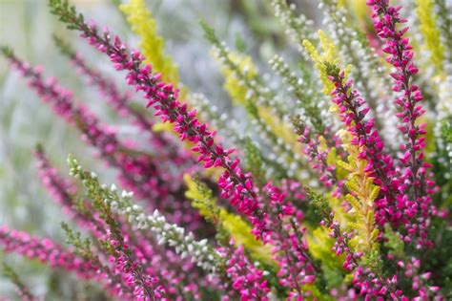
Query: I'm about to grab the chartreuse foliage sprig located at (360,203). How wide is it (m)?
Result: 0.011
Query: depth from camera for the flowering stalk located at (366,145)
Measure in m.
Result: 0.331
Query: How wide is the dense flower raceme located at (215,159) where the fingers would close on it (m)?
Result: 0.013
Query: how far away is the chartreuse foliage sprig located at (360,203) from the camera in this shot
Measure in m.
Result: 0.354
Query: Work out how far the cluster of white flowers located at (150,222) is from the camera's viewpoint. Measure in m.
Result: 0.357
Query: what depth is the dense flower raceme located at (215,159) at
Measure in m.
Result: 0.332
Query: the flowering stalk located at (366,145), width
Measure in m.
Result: 0.011
